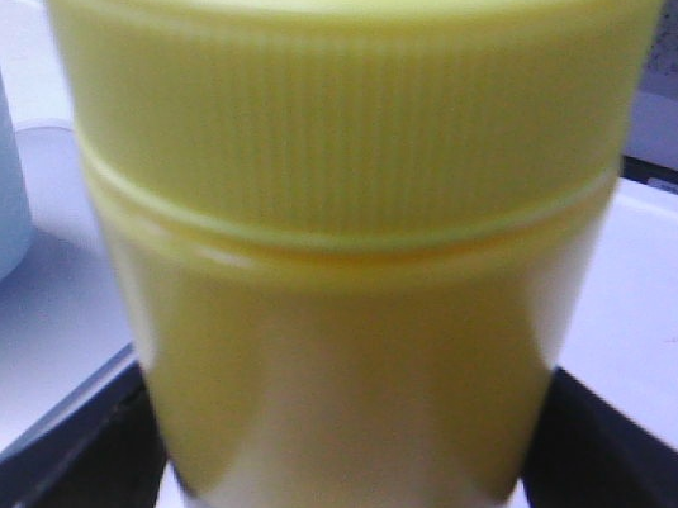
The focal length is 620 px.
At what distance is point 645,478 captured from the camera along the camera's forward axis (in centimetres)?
7.6

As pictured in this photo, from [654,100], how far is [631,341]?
0.128m

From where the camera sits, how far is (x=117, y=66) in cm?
8.8

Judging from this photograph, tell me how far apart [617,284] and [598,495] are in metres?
0.196

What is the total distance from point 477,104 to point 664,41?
23.3cm

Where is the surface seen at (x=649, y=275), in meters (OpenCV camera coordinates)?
(0.131, 0.009, 0.265)

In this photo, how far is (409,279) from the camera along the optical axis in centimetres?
7.5

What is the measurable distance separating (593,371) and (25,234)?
202 millimetres

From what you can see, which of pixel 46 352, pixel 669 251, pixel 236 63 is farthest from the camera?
pixel 669 251

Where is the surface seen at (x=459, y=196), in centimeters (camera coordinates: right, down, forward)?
(1.6, -0.8, 8.4)

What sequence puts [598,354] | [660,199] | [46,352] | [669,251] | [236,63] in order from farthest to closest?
[660,199], [669,251], [598,354], [46,352], [236,63]

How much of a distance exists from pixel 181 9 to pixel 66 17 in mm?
31

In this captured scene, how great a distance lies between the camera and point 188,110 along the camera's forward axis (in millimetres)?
80

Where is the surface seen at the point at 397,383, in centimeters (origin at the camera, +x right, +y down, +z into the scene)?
(0.7, 1.5, 7.5)

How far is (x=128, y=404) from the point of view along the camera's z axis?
96 millimetres

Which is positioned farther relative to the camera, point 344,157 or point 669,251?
point 669,251

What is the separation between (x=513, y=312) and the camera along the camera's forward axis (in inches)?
3.38

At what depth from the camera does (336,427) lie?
7.6 centimetres

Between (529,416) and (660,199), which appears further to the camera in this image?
(660,199)

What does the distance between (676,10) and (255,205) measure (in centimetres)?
25.3

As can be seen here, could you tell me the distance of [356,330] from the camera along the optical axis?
71 mm

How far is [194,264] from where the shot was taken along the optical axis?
0.249 feet

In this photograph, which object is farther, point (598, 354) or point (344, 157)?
point (598, 354)
